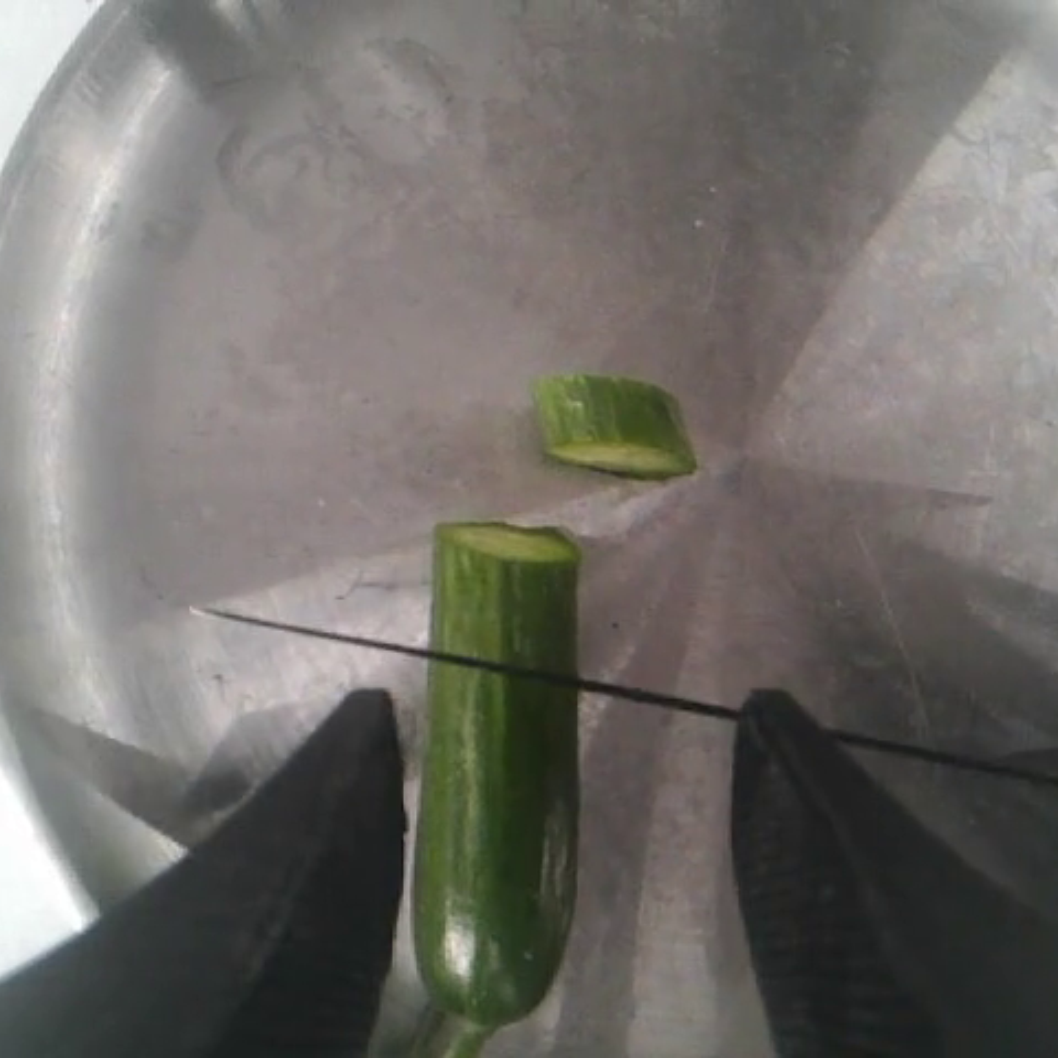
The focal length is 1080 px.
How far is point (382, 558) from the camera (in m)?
0.19
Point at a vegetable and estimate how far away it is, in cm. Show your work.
Location: (607, 424)
Endpoints: (541, 426), (682, 426)
Apparent size = 682 - 541 = 141 px
Real size ~ 2.5 cm
Depth = focal length * real size / apparent size = 1080 * 2.5 / 141 = 19.1 cm
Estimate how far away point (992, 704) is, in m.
0.20
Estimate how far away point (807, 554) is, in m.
0.20
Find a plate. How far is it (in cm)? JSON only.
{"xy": [929, 254], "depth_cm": 21.5}
